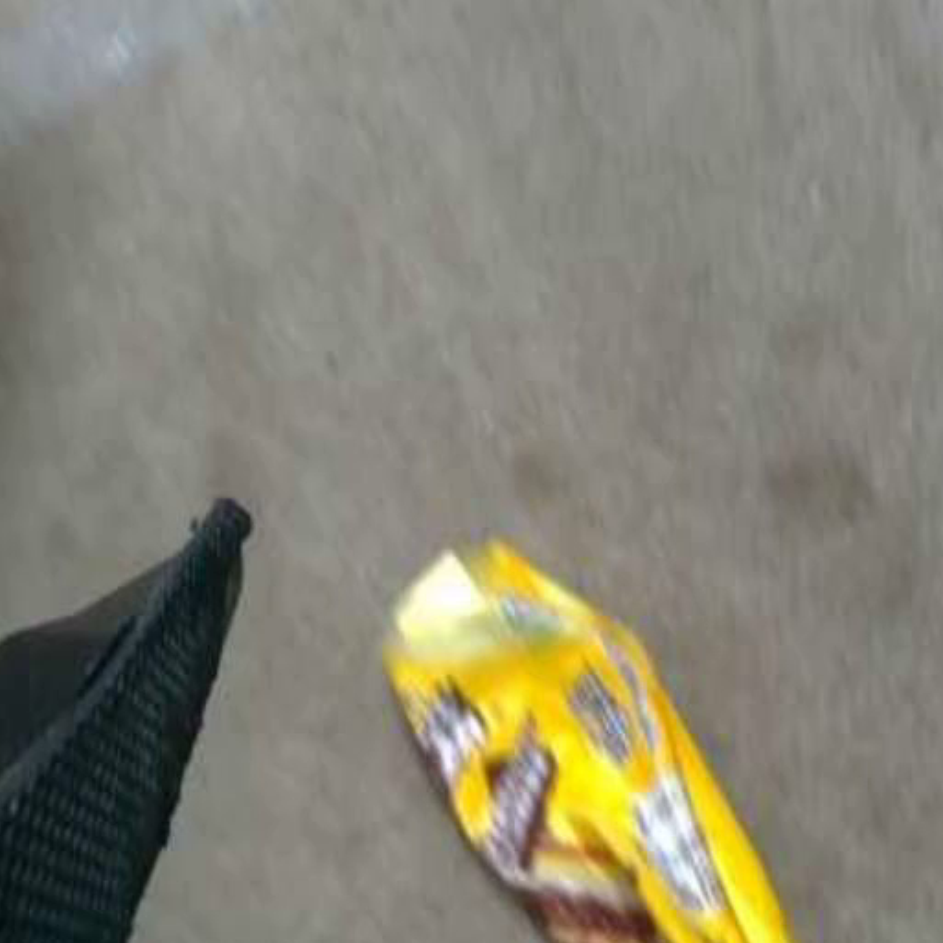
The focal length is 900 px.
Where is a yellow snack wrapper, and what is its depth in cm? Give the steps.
Pixel: (556, 743)
Endpoints: (531, 914), (728, 807)
Size in pixels = sqrt((728 - 531)^2 + (914 - 807)^2) = 224 px
True size ≈ 6.4 cm
Depth = focal length * true size / size in pixels = 900 * 6.4 / 224 = 25.7 cm
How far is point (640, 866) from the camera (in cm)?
25.9
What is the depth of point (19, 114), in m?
0.36
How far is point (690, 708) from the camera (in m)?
0.28
